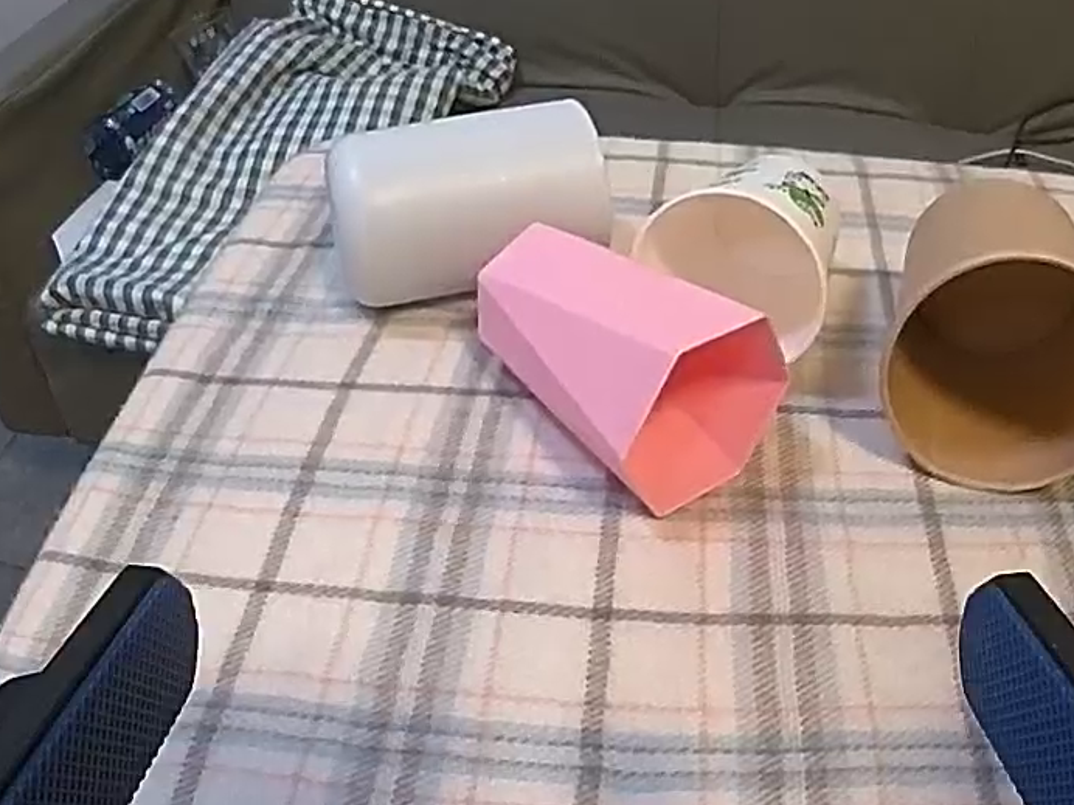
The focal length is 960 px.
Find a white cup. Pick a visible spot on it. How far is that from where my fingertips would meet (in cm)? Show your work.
Where the fingertips would meet: pixel (570, 555), depth ≈ 13.1 cm
White cup: pixel (466, 219), depth ≈ 34.5 cm
Forward = object depth - fingertip depth = 34.5 - 13.1 = 21.4 cm
Right of the fingertips ≈ -3.8 cm
Down from the fingertips ≈ -6.7 cm
Distance = sqrt(forward^2 + right^2 + down^2) = sqrt(21.4^2 + (-3.8)^2 + (-6.7)^2) = 22.7 cm
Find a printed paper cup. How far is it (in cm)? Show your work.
Position in the image: (744, 248)
Opposite edges: (690, 191), (827, 284)
Apparent span = sqrt((827 - 690)^2 + (284 - 191)^2) = 166 px
Real span ≈ 5.6 cm
Depth = focal length * real span / apparent span = 960 * 5.6 / 166 = 32.4 cm
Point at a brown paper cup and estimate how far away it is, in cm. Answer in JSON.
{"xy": [1004, 359], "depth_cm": 34.1}
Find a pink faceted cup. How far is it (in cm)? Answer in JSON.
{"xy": [630, 366], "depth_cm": 26.5}
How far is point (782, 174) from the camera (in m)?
0.349
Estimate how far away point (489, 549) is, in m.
0.275
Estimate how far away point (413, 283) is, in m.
0.354
